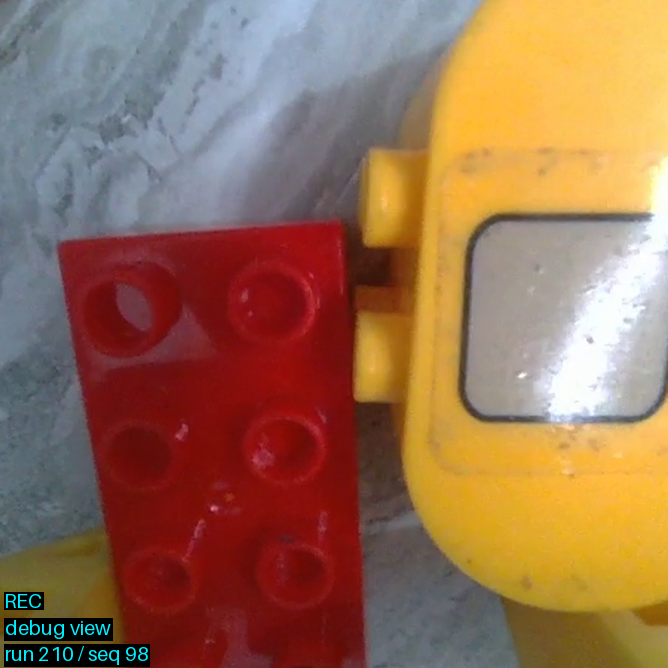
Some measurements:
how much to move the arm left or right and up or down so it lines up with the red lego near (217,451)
0.5 inches left and 1.2 inches up, roughly.

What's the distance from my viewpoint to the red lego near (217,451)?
Estimated at 2.7 inches.

